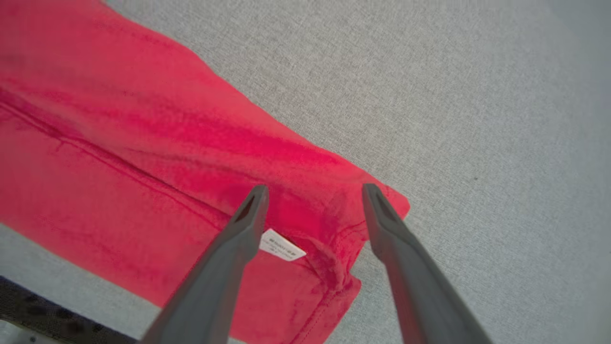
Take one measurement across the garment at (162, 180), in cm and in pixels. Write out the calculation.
Actual span ≈ 14.4 cm
Edges: (108, 280), (220, 77)
Span in the image = √((220 - 108)² + (280 - 77)²) = 232 px
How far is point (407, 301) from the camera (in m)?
0.064
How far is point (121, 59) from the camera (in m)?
0.127
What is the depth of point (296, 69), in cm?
16.3
